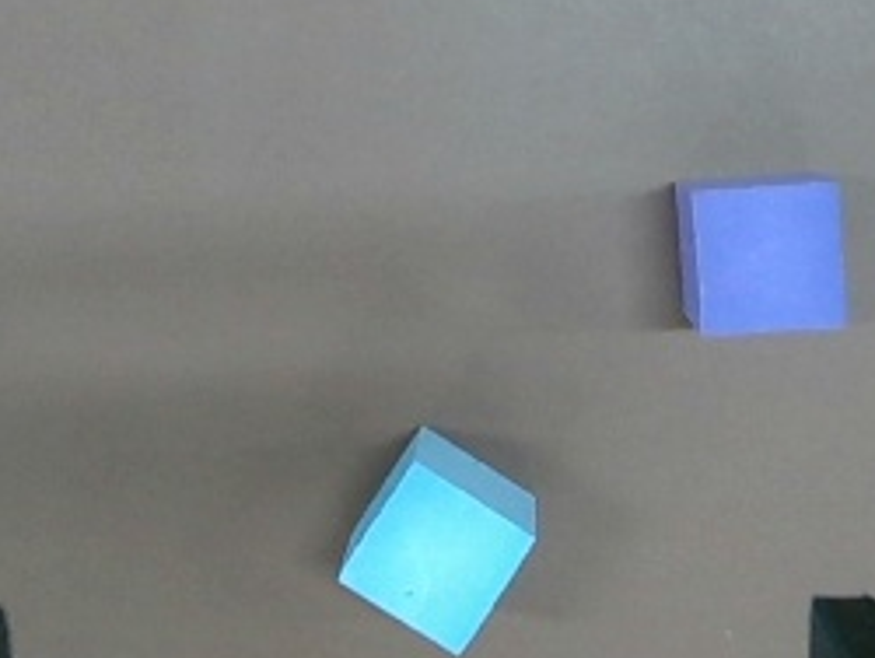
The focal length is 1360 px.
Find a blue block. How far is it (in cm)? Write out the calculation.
Location: (435, 554)
Edge pixels: (395, 614), (488, 466)
Apparent span = sqrt((488 - 395)^2 + (614 - 466)^2) = 175 px
Real span ≈ 7.1 cm
Distance = focal length * real span / apparent span = 1360 * 7.1 / 175 = 55.2 cm
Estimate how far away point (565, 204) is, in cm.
60.5
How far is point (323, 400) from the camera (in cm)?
60.8
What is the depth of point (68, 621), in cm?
61.2
